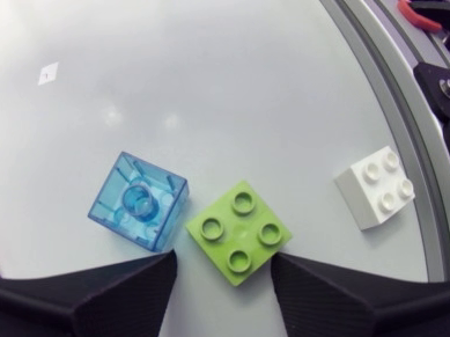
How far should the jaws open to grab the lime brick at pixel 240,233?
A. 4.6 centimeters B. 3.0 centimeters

B.

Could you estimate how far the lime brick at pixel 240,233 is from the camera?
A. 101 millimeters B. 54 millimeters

A.

